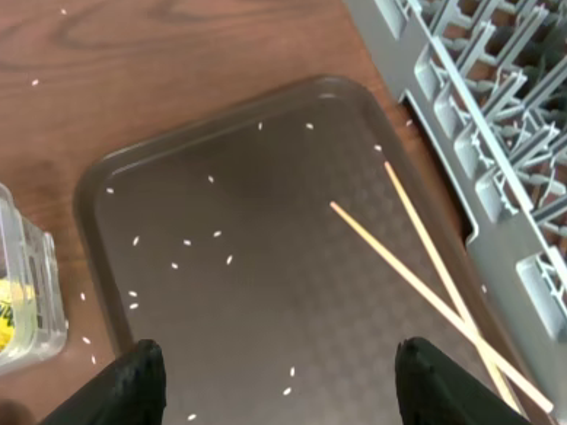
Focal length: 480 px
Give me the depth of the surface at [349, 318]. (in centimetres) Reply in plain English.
The camera is separated from the surface at [349, 318] by 40.4 centimetres.

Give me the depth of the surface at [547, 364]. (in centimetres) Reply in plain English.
The camera is separated from the surface at [547, 364] by 36.8 centimetres.

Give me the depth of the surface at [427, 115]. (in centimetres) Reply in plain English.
The camera is separated from the surface at [427, 115] by 42.0 centimetres.

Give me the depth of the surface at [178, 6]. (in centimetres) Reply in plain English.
The camera is separated from the surface at [178, 6] by 50.6 centimetres.

